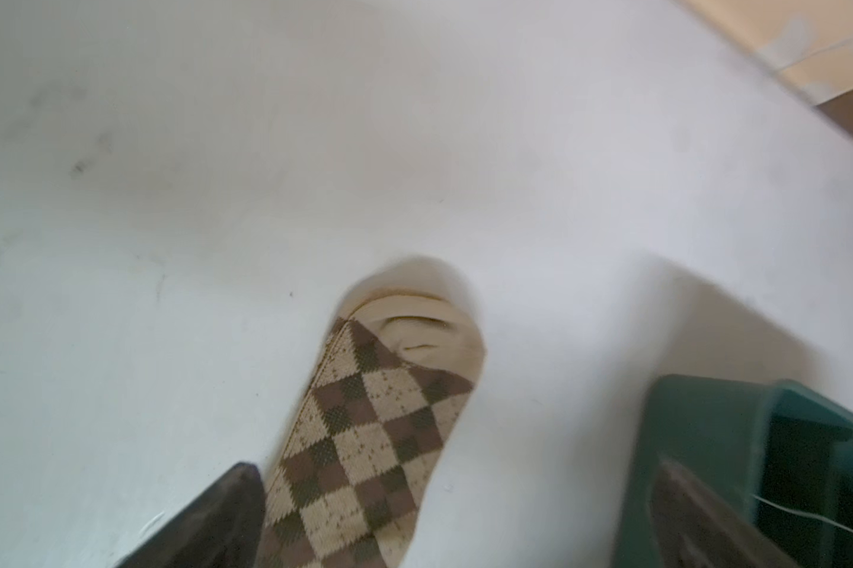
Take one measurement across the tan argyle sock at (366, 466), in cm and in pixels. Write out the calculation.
Physical size ≈ 7.7 cm
Endpoints: (289, 436), (424, 489)
Size in the image = √((424 - 289)² + (489 - 436)²) = 145 px
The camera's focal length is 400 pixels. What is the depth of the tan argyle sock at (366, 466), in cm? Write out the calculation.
Distance = focal length · physical size / size in the image = 400 · 7.7 / 145 = 21.2 cm
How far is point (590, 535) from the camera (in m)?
0.262
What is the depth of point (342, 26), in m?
0.220
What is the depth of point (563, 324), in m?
0.266
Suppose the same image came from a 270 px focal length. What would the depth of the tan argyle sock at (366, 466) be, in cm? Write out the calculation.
Distance = focal length · physical size / size in the image = 270 · 7.7 / 145 = 14.3 cm
